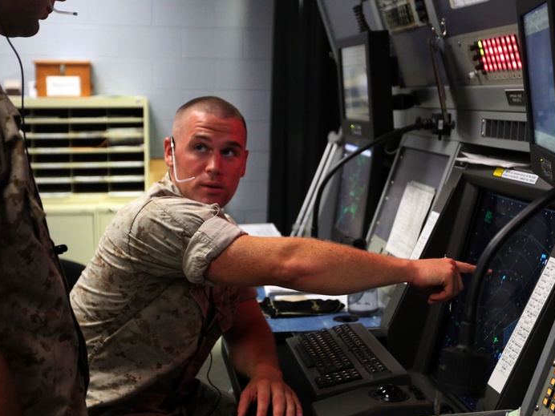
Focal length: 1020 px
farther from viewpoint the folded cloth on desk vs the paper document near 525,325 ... folded cloth on desk
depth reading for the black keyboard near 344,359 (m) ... 2.04
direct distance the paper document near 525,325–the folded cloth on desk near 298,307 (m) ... 0.82
